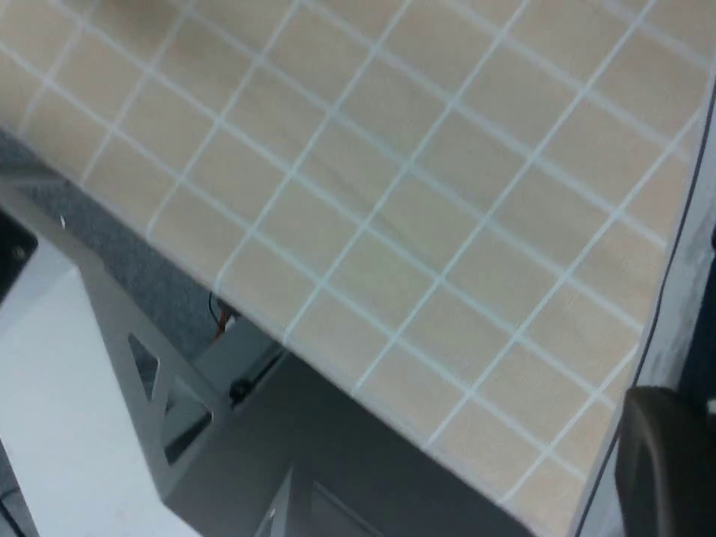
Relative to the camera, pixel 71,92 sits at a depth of 38 centimetres.
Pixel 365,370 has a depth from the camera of 35 centimetres.
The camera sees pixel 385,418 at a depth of 36 centimetres.
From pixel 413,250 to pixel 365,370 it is 7 centimetres.
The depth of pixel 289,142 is 35 centimetres.
